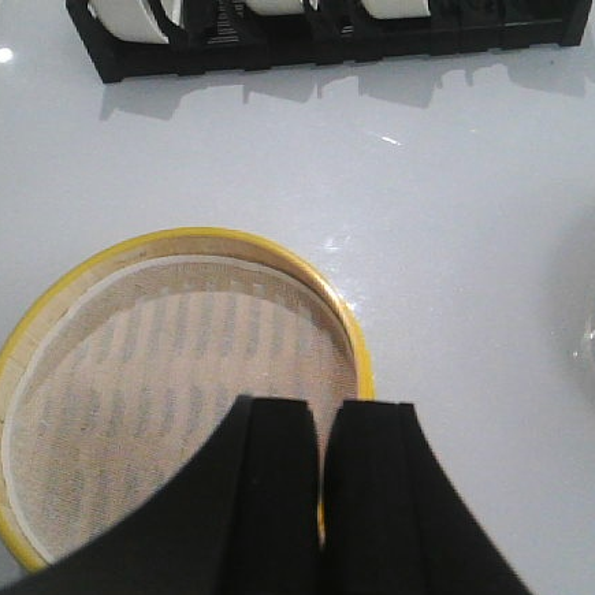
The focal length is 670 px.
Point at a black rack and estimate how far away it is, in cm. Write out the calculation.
Location: (222, 37)
Edges: (84, 41), (579, 41)
Apparent size = 579 - 84 = 495 px
Actual size: about 40.2 cm
Distance = focal length * actual size / apparent size = 670 * 40.2 / 495 = 54.4 cm
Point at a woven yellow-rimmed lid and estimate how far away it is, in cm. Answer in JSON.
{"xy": [122, 368], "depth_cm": 43.0}
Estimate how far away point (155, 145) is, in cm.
54.7
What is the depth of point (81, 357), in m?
0.434
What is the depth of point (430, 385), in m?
0.427
